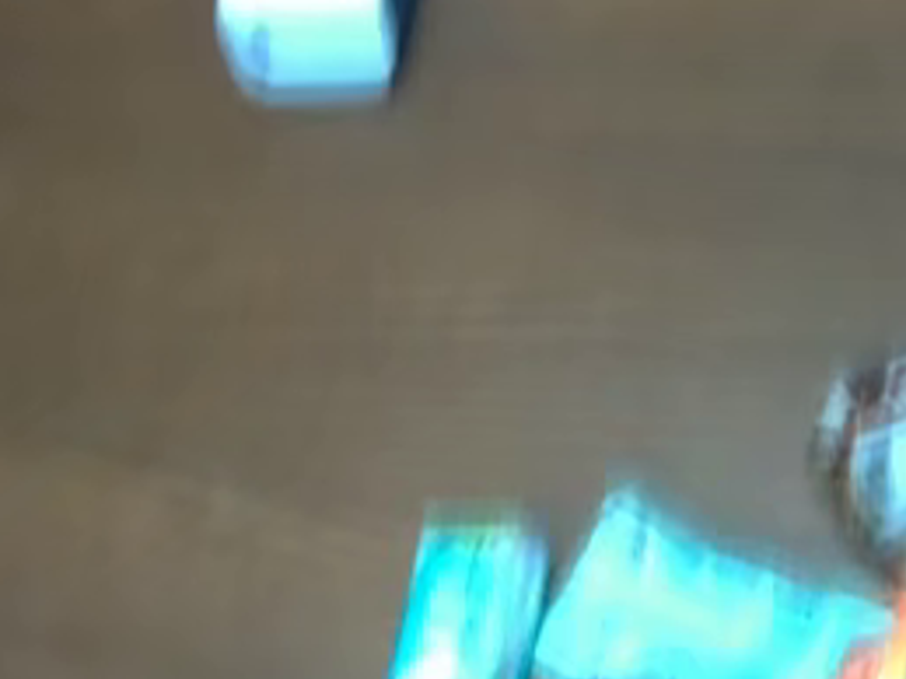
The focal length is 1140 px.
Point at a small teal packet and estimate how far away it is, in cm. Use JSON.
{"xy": [480, 551], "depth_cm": 43.9}
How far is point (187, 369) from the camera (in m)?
0.55
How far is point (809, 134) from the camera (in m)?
0.54
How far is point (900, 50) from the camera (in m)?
0.55
